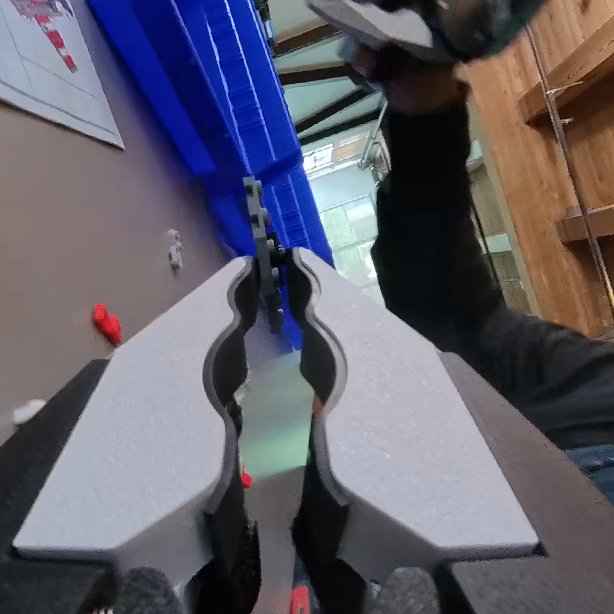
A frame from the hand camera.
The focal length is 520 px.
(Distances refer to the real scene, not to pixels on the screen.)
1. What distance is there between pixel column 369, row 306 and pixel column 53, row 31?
0.230 m
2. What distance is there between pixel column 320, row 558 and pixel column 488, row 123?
5.359 m
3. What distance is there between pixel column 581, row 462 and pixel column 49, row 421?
0.399 m
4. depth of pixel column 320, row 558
0.375 m
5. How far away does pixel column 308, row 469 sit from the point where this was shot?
0.542 m
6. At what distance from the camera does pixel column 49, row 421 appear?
0.079 m
